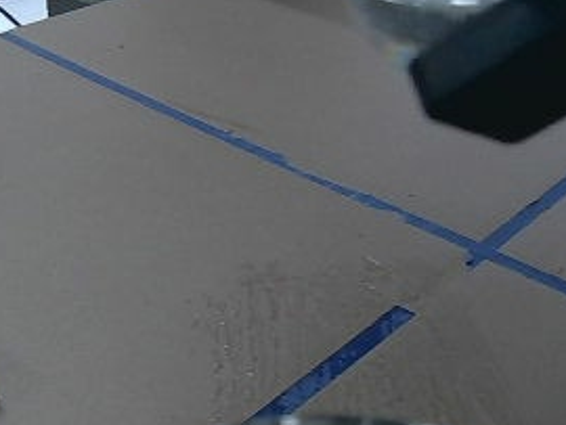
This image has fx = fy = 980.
The spot at 420,281 appears at a camera distance of 474 millimetres.
In terms of distance to the camera, between the spot at 464,369 and the spot at 315,34 the larger belongs to the spot at 315,34.
The straight-line distance between the spot at 397,235 and the spot at 420,281 is 42 millimetres.
The range from the camera to the spot at 497,61 is 95 millimetres.
From the spot at 399,266 to the spot at 315,34 it is 315 millimetres.
